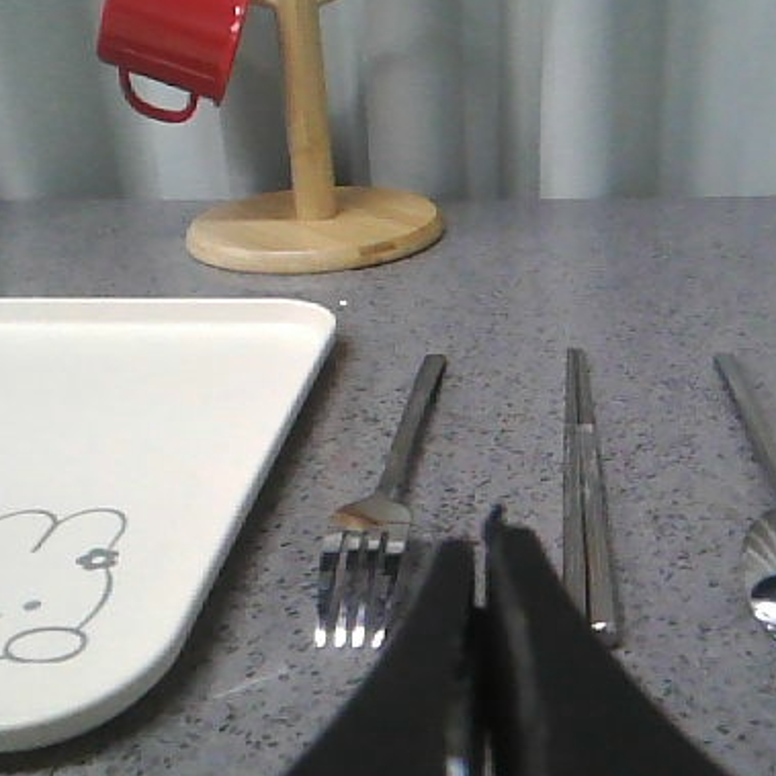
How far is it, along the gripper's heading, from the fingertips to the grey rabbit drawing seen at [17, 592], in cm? 14.0
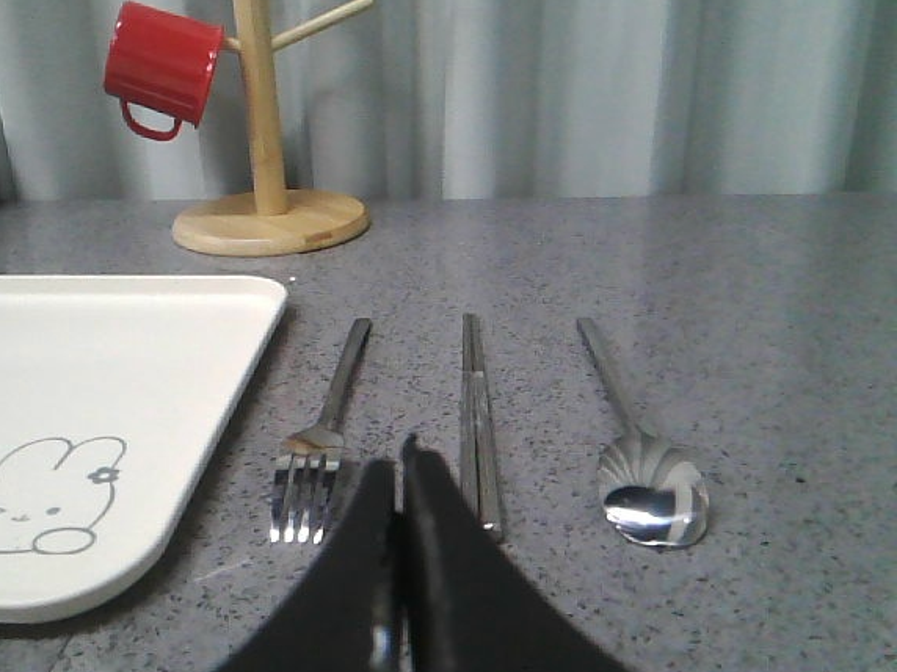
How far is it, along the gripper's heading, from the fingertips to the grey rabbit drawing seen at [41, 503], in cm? 13.8
